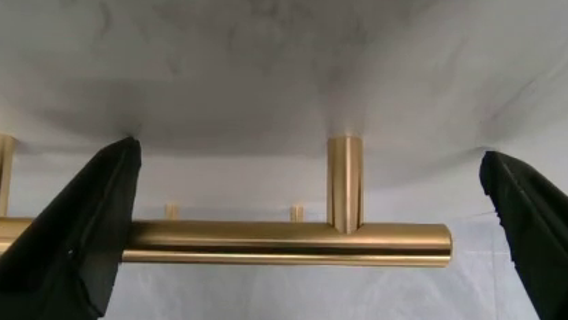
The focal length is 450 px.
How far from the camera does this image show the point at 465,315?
525 millimetres

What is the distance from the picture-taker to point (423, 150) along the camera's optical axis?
164 mm

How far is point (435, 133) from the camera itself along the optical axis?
14.5 cm

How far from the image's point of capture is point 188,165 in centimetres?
19.3

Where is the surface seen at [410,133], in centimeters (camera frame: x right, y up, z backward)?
(4.1, 0.8, -14.5)

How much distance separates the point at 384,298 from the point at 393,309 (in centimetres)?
1.6

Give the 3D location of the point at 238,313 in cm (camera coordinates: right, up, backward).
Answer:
(-5.4, -18.0, -52.2)

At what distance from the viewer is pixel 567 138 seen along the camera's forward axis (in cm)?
15.2

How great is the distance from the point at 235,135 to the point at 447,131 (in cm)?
6.8

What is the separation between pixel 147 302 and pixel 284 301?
0.161 m

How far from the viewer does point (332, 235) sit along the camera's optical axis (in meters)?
0.140

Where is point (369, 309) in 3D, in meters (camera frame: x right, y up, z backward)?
(0.100, -0.175, -0.523)

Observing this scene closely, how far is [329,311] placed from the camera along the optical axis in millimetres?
522

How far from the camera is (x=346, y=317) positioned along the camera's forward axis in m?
0.522

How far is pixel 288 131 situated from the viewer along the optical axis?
0.146 m
